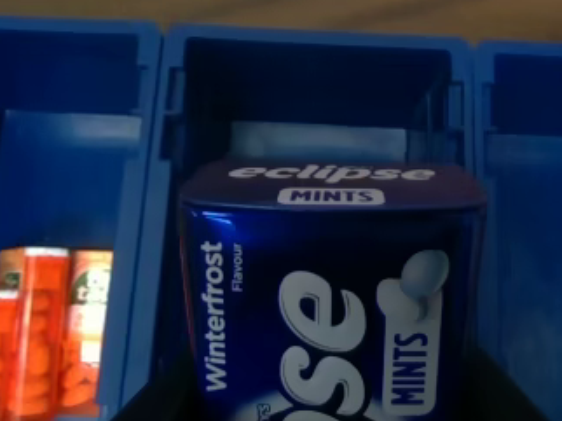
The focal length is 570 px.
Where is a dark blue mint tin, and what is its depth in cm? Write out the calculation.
Pixel: (330, 248)
Edge pixels: (189, 317), (468, 317)
Size in the image = 468 − 189 = 279 px
Actual size ≈ 3.3 cm
Distance = focal length × actual size ÷ size in the image = 570 × 3.3 ÷ 279 = 6.7 cm
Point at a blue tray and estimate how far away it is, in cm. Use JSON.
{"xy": [20, 130], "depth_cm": 24.1}
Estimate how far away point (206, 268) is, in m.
0.067
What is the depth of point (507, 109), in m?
0.227
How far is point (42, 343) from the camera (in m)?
0.206
